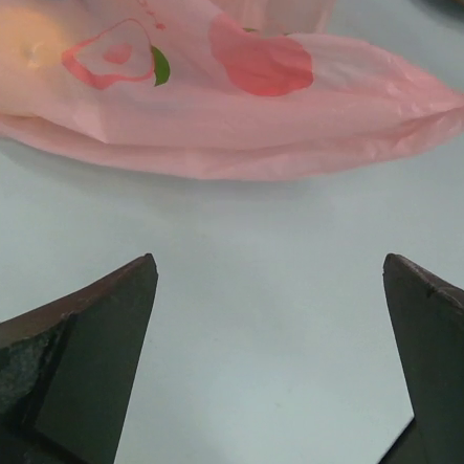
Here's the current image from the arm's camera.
(1) For the yellow-orange fruit at <26, 40>, what's the left/right correction for the gripper?
Solution: Left: 19 cm
